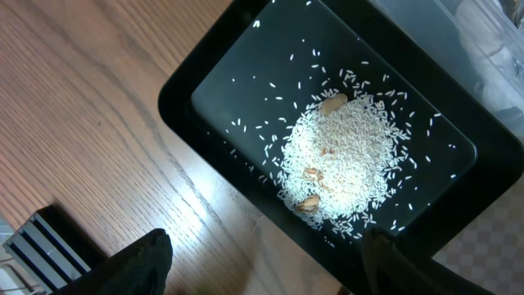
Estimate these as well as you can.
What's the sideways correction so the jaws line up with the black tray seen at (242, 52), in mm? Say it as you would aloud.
Left twenty millimetres.
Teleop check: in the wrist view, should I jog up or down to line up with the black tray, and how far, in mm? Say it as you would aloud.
Up forty-two millimetres.
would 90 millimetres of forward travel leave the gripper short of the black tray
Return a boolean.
True
